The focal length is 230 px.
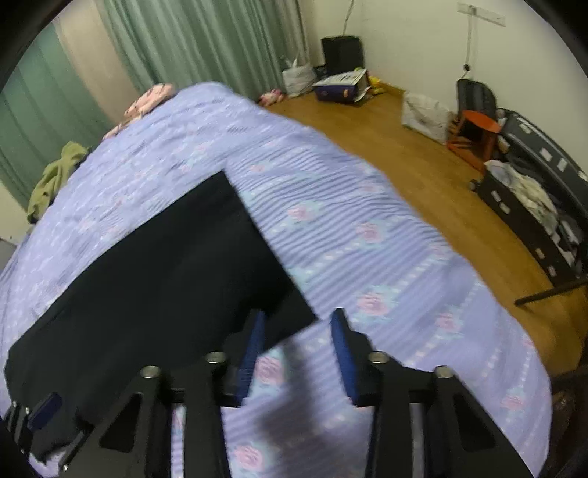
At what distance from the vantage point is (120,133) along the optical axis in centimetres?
65.9

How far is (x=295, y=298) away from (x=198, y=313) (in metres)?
0.076

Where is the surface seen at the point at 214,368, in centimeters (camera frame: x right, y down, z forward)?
(-2.9, 4.1, 6.9)

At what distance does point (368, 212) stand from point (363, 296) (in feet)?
0.272

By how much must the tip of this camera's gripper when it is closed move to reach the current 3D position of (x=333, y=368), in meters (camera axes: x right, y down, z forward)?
(0.022, 0.037, 0.000)

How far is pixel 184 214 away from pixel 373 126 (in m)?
1.355

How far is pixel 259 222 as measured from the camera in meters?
0.200

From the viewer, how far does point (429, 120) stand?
95.6 cm

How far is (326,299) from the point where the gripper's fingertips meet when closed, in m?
0.034

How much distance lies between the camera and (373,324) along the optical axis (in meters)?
0.143

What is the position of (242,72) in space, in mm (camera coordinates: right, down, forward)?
(-467, -1543, 1440)

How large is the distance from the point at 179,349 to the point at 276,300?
0.085 m

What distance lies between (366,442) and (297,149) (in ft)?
0.980

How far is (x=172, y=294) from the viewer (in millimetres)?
169

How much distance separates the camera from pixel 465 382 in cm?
10.5

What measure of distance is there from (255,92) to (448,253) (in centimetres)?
210.2

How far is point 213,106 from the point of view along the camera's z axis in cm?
44.8

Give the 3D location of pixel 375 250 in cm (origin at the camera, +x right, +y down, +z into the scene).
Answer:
(6.3, -0.2, 17.6)

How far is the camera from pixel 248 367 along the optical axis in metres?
0.081

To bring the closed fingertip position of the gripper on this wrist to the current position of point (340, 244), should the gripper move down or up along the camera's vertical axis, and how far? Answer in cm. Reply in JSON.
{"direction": "up", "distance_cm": 4.3}

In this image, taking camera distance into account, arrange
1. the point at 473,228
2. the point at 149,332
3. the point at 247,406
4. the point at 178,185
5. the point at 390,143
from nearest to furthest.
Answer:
the point at 247,406 → the point at 149,332 → the point at 178,185 → the point at 473,228 → the point at 390,143

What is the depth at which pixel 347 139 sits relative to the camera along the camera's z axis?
114.6 centimetres

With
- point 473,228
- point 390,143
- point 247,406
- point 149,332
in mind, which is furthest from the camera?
point 390,143

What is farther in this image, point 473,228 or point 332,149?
point 473,228

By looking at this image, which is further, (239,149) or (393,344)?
(239,149)

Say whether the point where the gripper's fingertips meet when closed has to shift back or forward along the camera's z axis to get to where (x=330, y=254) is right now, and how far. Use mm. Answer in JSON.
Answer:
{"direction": "forward", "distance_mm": 48}

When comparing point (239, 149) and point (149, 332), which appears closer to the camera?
point (149, 332)
